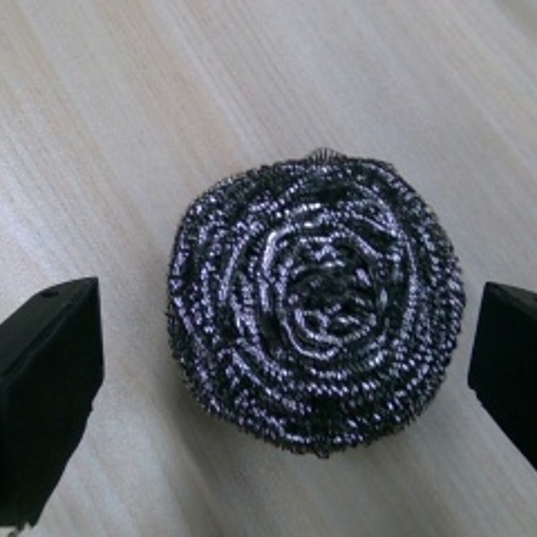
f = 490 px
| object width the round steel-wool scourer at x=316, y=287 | 5 centimeters. |
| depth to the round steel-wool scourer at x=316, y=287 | 9 centimeters. |
